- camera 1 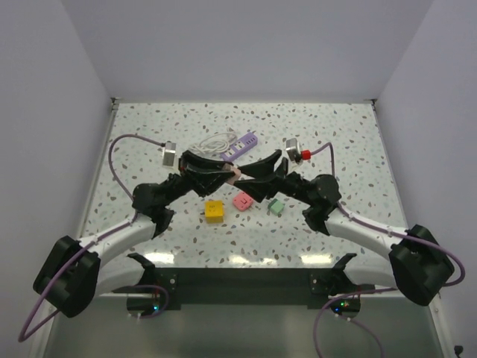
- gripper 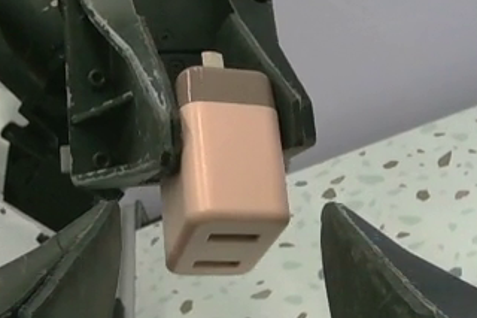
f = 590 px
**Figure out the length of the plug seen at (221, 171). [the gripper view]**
approximately 0.054 m

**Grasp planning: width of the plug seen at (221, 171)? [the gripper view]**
approximately 0.025 m

